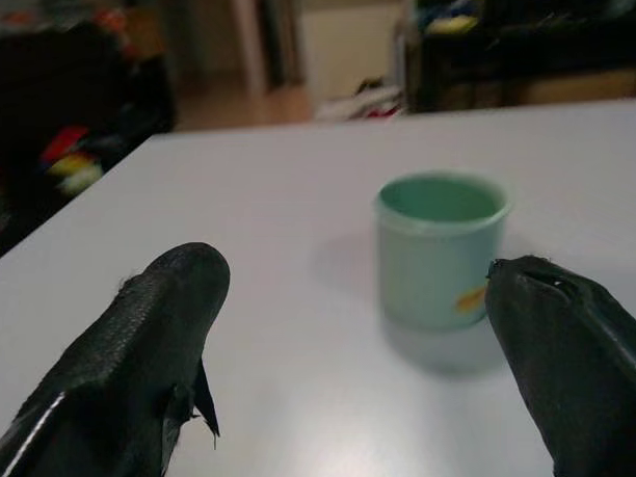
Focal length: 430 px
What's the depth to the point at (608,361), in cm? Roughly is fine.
about 6 centimeters
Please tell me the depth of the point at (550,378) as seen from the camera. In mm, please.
about 78 millimeters
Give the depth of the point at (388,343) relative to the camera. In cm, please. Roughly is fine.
about 28 centimeters
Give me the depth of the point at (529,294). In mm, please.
about 83 millimeters
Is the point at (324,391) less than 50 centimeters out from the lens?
yes
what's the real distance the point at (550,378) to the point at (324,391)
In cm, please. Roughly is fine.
about 19 centimeters
